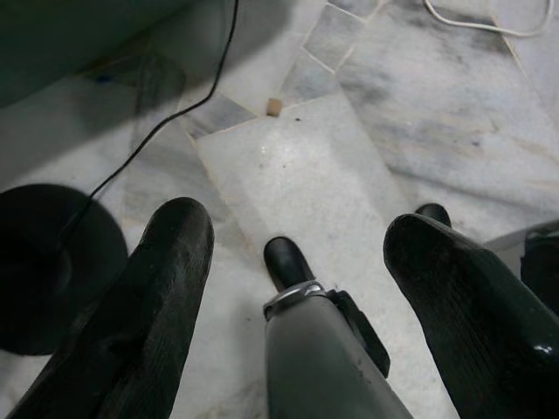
what is distance of point (140, 212) to the camera
A) 1882 millimeters B) 1089 millimeters C) 631 millimeters D) 3253 millimeters
=> C)
is point (85, 202) closer than 400 millimeters to the camera
A) Yes B) No
=> B)
Which has the larger distance to the camera, point (363, 49) or point (479, 318)?
A) point (363, 49) B) point (479, 318)
=> A)
what is distance of point (351, 285) to the camera
A) 650 millimeters B) 1021 millimeters C) 1603 millimeters D) 414 millimeters
=> A)
What depth does the camera see point (155, 55) at?
A) 631 millimeters B) 377 millimeters C) 1057 millimeters D) 225 millimeters
=> A)
What is the direct line distance between point (408, 160) and point (85, 202)?
A) 586 millimeters B) 981 millimeters C) 1644 millimeters D) 350 millimeters
=> A)
the depth at point (408, 160)?
A) 328 millimeters B) 2683 millimeters C) 661 millimeters D) 1332 millimeters
=> C)
What distance is there between point (363, 49) and point (140, 212)?
A) 508 millimeters B) 264 millimeters
=> A)
